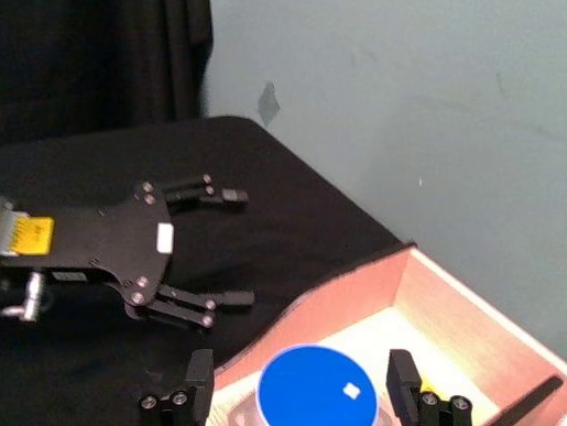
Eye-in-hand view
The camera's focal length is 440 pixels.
Question: is the point at [89, 219] more distant from the lens than the point at [122, 8]
Answer: no

Question: Looking at this photo, what's the depth of the point at [313, 261]? I need it in inches. Roughly is fine. Leave out the unit.
Answer: 19

Question: Find which of the point at [523, 229] and the point at [341, 338] lies farther from the camera.
Answer: point at [523, 229]

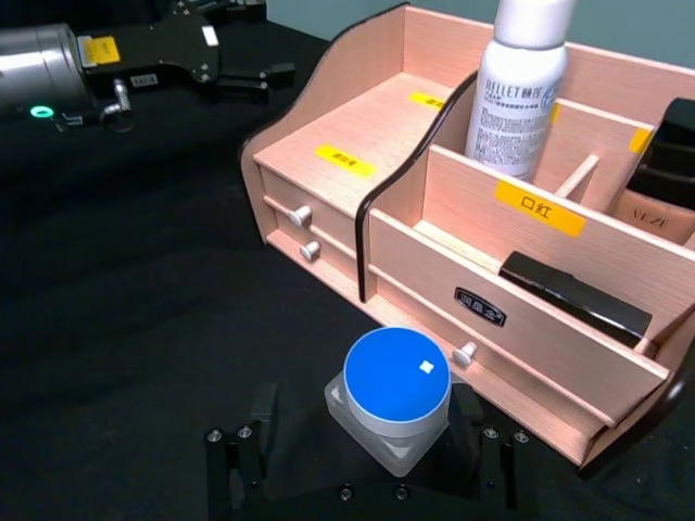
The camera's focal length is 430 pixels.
Question: is the point at [540, 71] more distant from the lens than the point at [40, 242]
Answer: no

Question: Looking at this photo, what's the depth of the point at [78, 486]? I need it in inches. Roughly is fine. Leave out the unit.
Answer: 9

Question: Find which of the point at [189, 342] and the point at [543, 351] lies farther from the camera.
Answer: point at [189, 342]

